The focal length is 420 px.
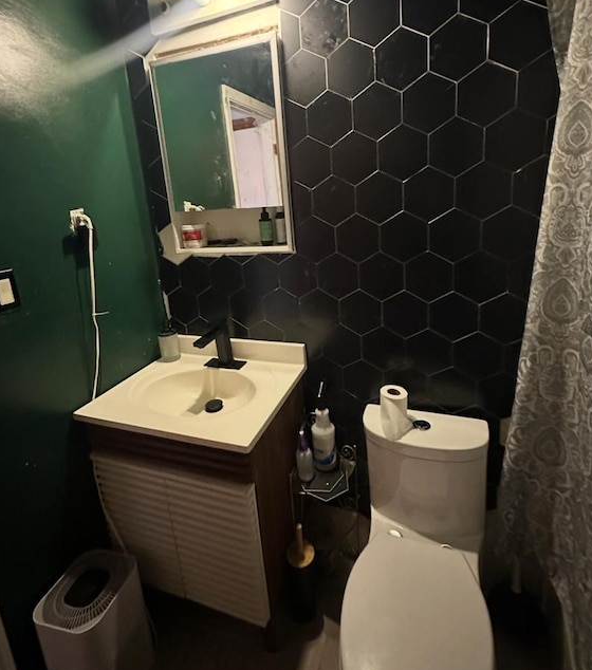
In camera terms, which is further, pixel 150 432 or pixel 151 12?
pixel 151 12

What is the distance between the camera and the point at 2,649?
1101 mm

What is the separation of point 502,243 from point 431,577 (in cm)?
96

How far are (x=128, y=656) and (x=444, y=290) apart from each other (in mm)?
1469

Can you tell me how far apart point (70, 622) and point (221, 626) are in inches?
22.5

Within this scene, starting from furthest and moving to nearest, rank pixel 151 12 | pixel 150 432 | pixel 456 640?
pixel 151 12 → pixel 150 432 → pixel 456 640

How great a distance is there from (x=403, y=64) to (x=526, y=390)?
98 cm

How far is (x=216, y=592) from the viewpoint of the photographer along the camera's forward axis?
1.29m

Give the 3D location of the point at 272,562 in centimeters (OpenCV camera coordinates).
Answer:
(-8, 73, 131)

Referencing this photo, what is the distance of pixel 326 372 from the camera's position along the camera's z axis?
5.04ft

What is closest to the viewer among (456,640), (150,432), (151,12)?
(456,640)

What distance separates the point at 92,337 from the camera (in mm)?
1363

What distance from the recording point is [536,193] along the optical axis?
116cm

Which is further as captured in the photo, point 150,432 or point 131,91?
point 131,91

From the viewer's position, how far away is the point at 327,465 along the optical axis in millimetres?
1445

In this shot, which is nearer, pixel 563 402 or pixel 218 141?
pixel 563 402

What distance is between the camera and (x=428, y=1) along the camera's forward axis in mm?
1140

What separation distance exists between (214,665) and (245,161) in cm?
168

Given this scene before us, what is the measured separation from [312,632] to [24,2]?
208 cm

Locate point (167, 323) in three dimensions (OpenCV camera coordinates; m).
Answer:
(-0.51, -0.04, 1.67)

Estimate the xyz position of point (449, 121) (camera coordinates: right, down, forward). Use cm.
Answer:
(44, -61, 119)

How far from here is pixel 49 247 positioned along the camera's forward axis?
3.96 ft

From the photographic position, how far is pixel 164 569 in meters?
1.36
